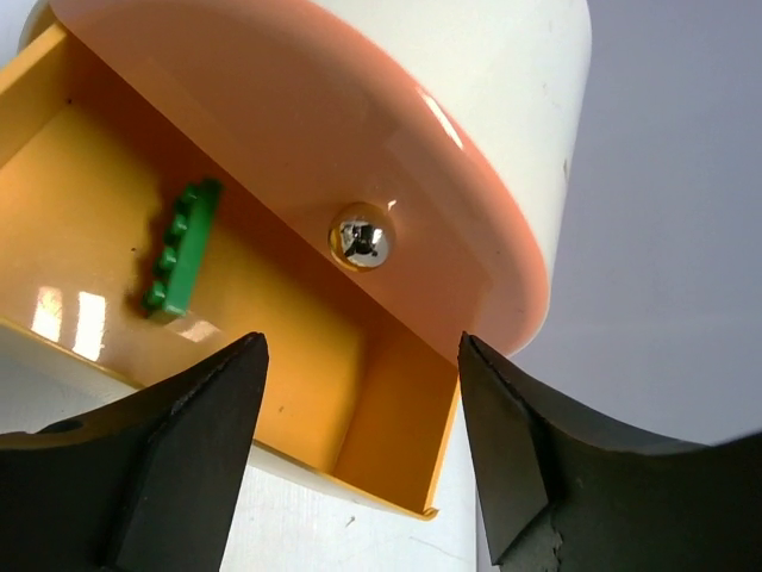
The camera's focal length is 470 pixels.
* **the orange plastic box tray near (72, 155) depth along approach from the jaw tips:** 8.8 centimetres
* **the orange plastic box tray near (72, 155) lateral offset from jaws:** 12.7 centimetres to the left
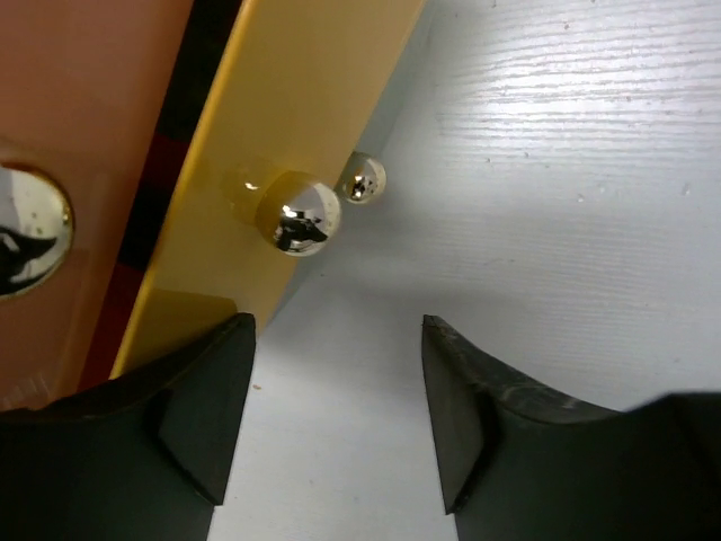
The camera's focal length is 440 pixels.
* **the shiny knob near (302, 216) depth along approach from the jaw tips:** 0.9 centimetres
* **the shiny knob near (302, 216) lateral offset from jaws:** 0.9 centimetres to the left
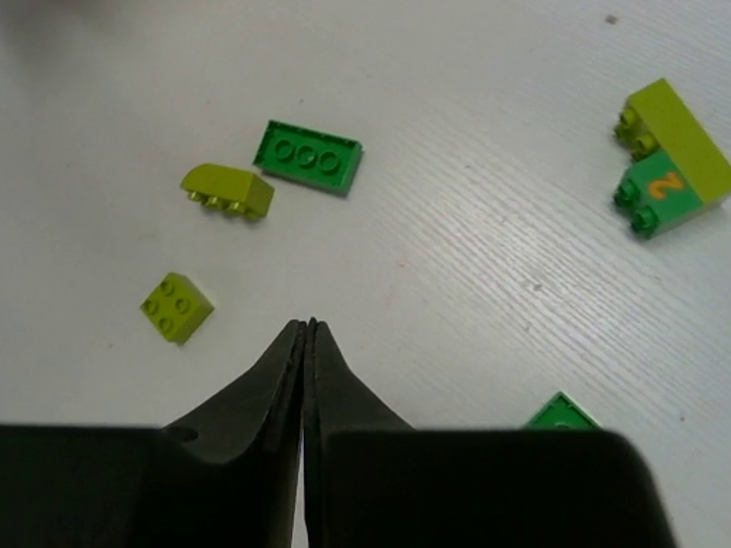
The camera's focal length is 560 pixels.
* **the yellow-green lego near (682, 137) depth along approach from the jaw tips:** 13.2 centimetres
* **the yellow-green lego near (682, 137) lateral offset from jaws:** 17.0 centimetres to the right
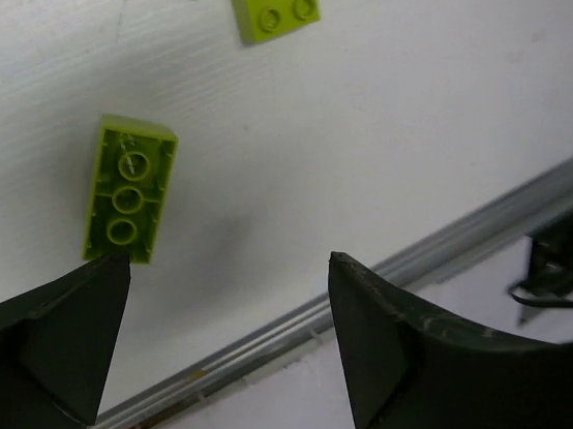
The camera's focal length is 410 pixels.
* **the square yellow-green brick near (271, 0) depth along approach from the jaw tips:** 9.1 centimetres
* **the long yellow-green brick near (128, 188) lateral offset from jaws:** 4.4 centimetres to the left
